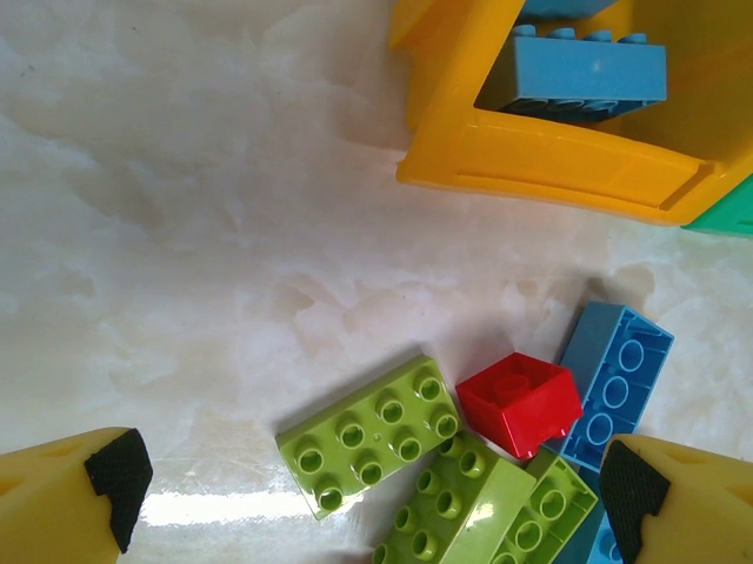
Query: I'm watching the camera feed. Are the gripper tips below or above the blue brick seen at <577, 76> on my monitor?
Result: below
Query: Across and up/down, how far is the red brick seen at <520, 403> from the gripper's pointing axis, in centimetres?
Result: right: 5.1, down: 3.3
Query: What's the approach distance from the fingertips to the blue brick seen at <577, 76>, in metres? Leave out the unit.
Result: 0.100
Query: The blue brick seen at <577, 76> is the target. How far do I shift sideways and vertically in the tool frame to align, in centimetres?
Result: right: 6.8, up: 6.7
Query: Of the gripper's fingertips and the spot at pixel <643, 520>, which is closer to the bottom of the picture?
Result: the spot at pixel <643, 520>
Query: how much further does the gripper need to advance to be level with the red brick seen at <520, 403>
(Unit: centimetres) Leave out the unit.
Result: 5.5
